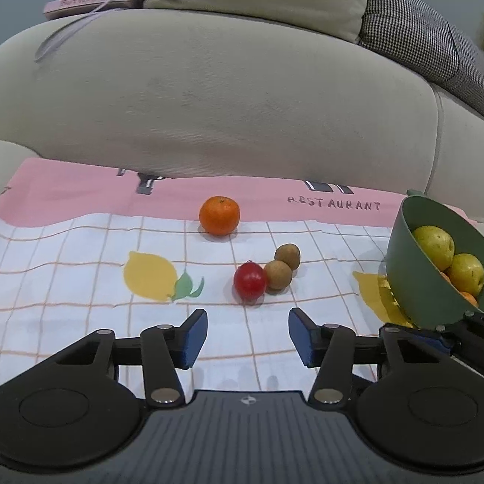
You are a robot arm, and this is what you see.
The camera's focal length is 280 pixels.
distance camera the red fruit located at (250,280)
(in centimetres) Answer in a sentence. Measured from the camera, the red fruit located at (250,280) is 23.3 centimetres away.
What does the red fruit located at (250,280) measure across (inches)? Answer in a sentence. The true width of the red fruit located at (250,280) is 1.2 inches.
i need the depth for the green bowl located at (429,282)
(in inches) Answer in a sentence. The green bowl located at (429,282) lies at roughly 8.1 inches from the camera.
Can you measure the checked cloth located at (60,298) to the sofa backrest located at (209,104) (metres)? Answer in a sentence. From the checked cloth located at (60,298) to the sofa backrest located at (209,104) it is 0.326 metres.
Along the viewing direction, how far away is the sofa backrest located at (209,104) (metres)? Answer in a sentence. The sofa backrest located at (209,104) is at a depth of 0.371 metres.
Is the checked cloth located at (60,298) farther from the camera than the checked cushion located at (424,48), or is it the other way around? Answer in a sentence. Between the checked cloth located at (60,298) and the checked cushion located at (424,48), the one lying at greater depth is the checked cushion.
